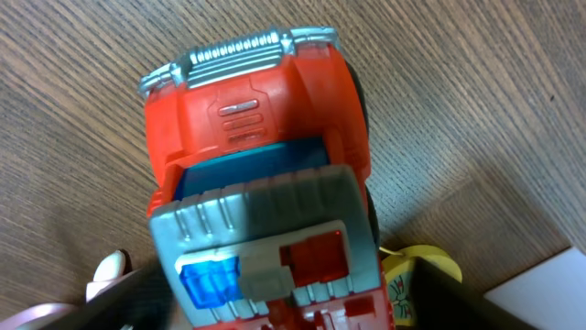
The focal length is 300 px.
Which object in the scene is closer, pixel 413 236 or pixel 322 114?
pixel 322 114

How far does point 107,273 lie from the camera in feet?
0.415

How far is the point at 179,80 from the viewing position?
7.1 cm

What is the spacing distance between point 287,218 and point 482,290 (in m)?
0.172

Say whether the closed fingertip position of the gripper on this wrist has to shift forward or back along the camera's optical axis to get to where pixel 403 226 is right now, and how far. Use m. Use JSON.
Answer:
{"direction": "forward", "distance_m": 0.048}

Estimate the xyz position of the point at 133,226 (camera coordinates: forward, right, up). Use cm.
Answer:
(13.1, -7.1, -2.7)

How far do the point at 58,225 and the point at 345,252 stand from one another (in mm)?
133

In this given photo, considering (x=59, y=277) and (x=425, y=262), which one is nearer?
(x=425, y=262)

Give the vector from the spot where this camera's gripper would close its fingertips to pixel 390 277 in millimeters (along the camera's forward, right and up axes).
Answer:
(49, 48, -21)

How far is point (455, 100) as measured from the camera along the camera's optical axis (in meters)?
0.116

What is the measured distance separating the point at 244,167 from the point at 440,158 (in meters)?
0.097

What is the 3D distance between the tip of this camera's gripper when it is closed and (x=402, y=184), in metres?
0.066

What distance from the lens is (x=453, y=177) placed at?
0.132m

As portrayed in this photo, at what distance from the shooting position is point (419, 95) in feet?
0.373

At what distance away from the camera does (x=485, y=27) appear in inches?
4.10

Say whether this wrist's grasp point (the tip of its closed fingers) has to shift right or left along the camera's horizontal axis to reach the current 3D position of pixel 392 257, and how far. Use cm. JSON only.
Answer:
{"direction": "right", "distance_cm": 4.9}

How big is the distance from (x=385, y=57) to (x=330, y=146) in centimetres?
6.0

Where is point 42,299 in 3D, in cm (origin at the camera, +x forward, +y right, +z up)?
(14.7, -12.5, -6.6)

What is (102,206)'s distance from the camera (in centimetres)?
12.5

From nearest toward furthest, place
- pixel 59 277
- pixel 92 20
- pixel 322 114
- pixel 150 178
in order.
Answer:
pixel 322 114, pixel 92 20, pixel 150 178, pixel 59 277

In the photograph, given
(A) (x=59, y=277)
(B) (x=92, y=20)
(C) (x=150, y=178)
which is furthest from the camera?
(A) (x=59, y=277)

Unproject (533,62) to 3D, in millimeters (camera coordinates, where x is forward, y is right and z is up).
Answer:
(111, 91, 39)

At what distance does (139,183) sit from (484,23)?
143 mm

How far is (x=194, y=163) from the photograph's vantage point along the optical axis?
6.8 centimetres

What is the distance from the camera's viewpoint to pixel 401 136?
0.396ft

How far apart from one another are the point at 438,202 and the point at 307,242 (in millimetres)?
105

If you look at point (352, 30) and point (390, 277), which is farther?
point (390, 277)
